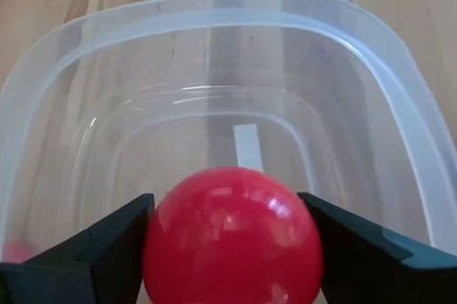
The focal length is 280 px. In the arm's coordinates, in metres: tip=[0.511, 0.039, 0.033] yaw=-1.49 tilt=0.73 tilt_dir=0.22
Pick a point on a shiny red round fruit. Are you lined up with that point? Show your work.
Shiny red round fruit: at (232, 237)
Going straight down, the gripper lands at: (227, 205)
Gap right in the image ≈ 0.002 m
Gap up in the image ≈ -0.015 m
Image right, in the arm's axes = (cos(yaw), sin(yaw)) = (cos(-1.49), sin(-1.49)) = (0.081, -0.997)
Image up, in the arm's axes = (-sin(yaw), cos(yaw)) = (0.997, 0.081)
Move = gap right × image right + gap up × image up = 0.002 × (0.081, -0.997) + (-0.015) × (0.997, 0.081) = (-0.015, -0.003) m
Target = tip + move = (0.511, 0.039) + (-0.015, -0.003) = (0.496, 0.036) m
Length of the move = √((-0.015)² + (-0.003)²) = 0.015 m
Lined up (within 0.02 m)? 0.015 < 0.02, so yes
